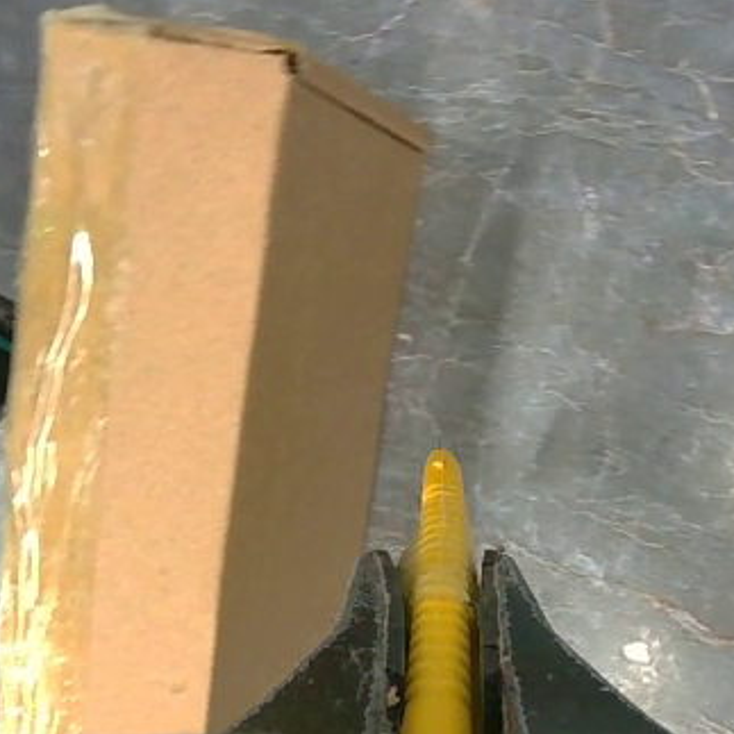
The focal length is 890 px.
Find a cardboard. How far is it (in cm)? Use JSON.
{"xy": [223, 198], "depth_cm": 16.2}
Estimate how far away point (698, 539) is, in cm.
24.6
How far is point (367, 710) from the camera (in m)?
0.085
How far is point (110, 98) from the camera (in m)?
0.163
